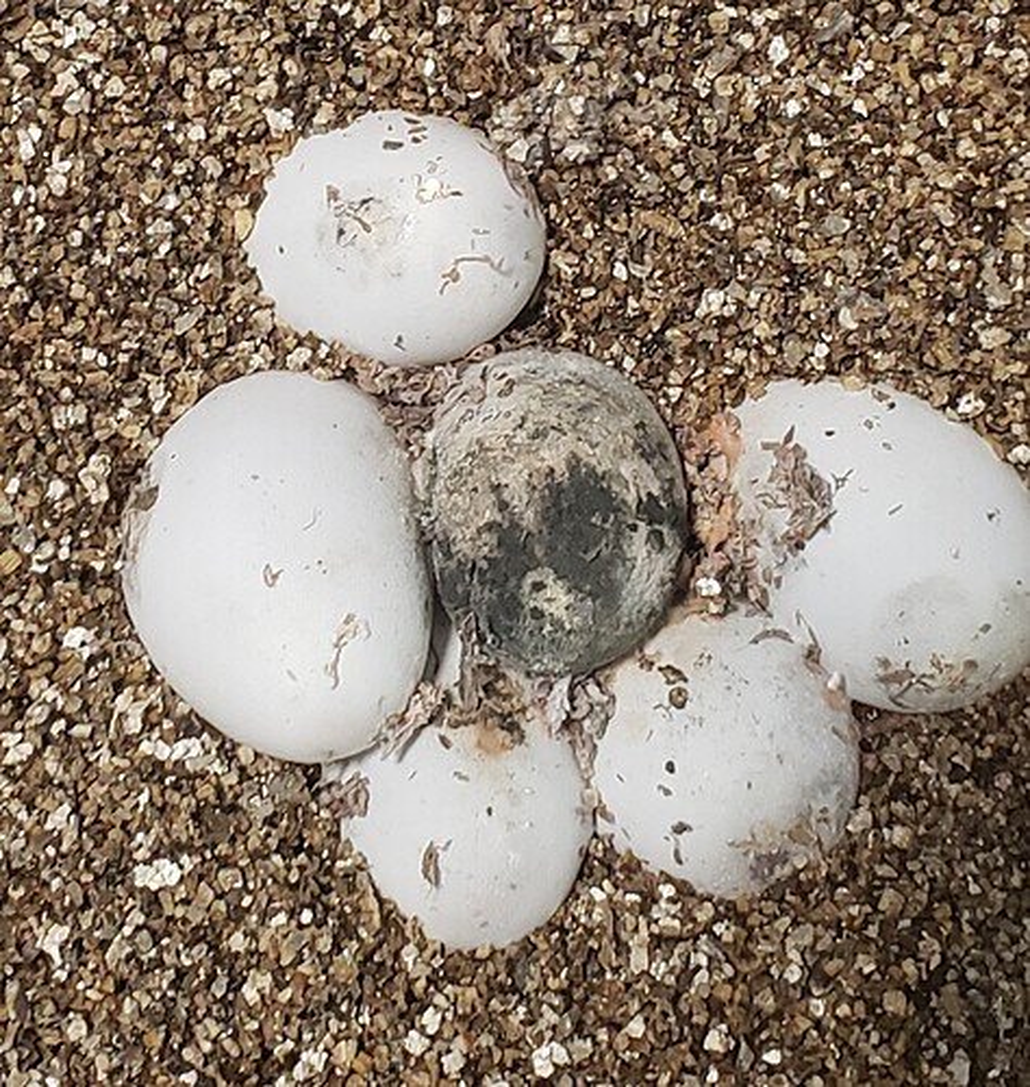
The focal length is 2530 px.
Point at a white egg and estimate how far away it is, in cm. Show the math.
Location: (283, 566)
Endpoints: (253, 379), (309, 761)
Apparent span = √((309 − 253)² + (761 − 379)²) = 386 px
Real span ≈ 3.9 cm
Distance from the camera = focal length × real span ÷ apparent span = 2530 × 3.9 ÷ 386 = 25.6 cm
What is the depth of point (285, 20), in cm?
30.1
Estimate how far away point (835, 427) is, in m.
0.268
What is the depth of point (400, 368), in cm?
28.0
